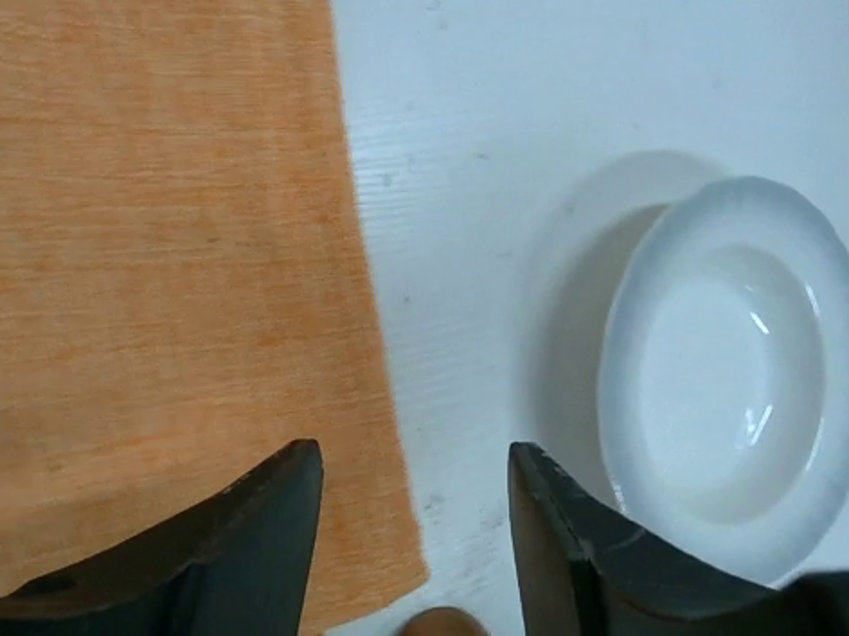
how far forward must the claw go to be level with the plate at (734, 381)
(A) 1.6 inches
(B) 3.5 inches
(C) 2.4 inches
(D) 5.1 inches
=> D
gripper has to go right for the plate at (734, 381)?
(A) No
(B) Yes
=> B
